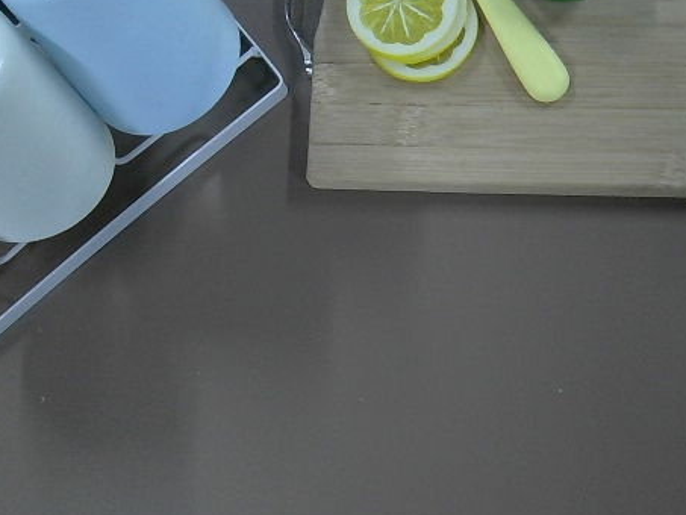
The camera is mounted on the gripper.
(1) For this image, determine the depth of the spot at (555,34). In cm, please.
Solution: Maybe 37 centimetres.
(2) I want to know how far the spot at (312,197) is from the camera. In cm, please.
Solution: I'd say 39 centimetres.
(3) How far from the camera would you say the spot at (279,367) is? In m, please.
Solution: Roughly 0.38 metres.
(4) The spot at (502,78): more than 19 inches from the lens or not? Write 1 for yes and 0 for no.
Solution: 0
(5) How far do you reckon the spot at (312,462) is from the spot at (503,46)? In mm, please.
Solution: 239 millimetres
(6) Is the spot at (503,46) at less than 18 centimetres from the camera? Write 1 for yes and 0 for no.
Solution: 0
